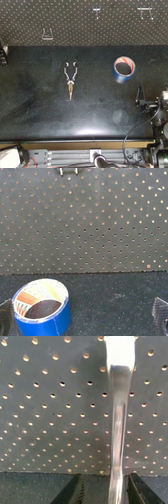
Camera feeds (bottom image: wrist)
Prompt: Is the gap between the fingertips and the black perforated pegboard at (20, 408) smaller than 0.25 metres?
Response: Yes

